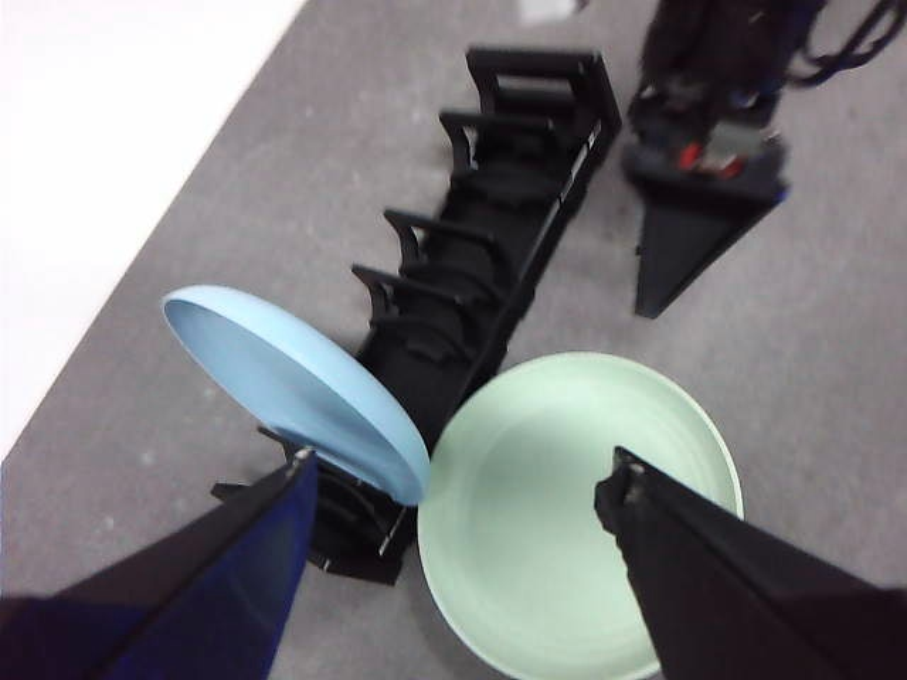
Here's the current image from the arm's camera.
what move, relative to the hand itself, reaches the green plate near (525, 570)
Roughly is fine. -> right: 4 cm, down: 22 cm, forward: 23 cm
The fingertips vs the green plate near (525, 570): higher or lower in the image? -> higher
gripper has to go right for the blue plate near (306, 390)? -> no
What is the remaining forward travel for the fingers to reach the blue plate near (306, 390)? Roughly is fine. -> approximately 31 cm
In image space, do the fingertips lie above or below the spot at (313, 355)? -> below
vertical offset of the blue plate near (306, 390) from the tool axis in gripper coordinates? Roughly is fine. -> down: 12 cm
